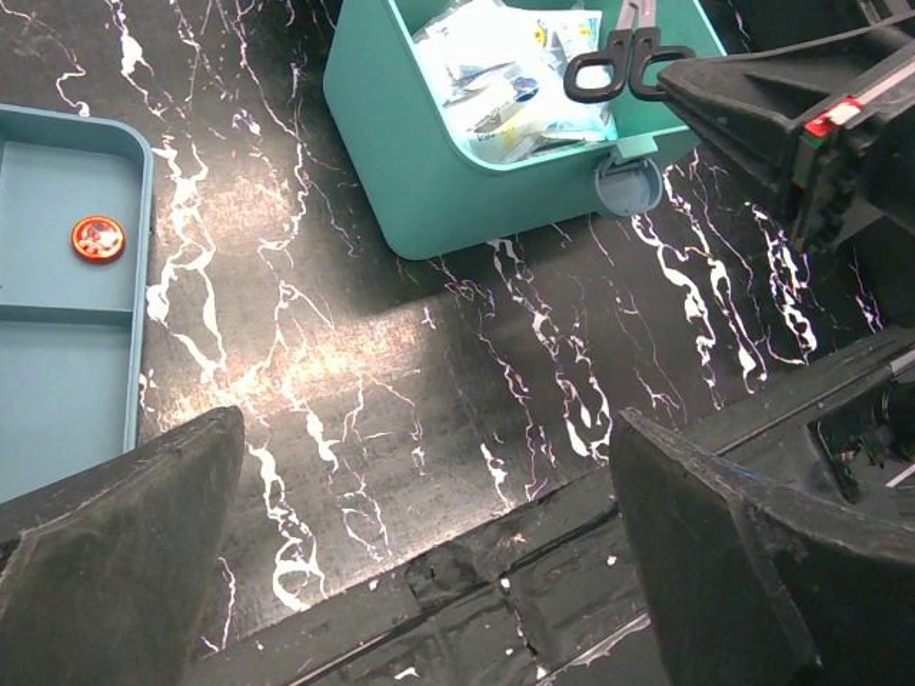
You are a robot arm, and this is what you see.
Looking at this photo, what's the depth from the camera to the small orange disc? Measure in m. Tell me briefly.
Close to 0.332 metres.
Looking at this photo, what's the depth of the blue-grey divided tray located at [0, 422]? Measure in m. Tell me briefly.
Close to 0.298 metres.
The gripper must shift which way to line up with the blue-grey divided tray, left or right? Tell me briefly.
Left, judging by the image.
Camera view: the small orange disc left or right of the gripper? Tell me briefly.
Left, I think.
